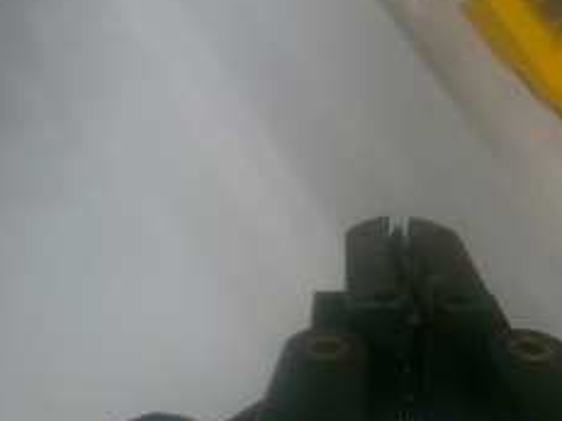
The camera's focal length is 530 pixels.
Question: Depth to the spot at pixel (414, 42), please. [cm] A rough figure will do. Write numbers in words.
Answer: twenty-six centimetres

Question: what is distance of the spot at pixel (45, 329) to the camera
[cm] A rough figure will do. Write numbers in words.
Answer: twenty-five centimetres

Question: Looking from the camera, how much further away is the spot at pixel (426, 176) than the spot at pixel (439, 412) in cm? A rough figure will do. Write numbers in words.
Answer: seventeen centimetres

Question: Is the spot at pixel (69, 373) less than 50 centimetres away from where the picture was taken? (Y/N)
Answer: Y

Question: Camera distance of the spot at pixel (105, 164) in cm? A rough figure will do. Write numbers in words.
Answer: twenty-six centimetres

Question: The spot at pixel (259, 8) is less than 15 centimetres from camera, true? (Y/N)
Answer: N

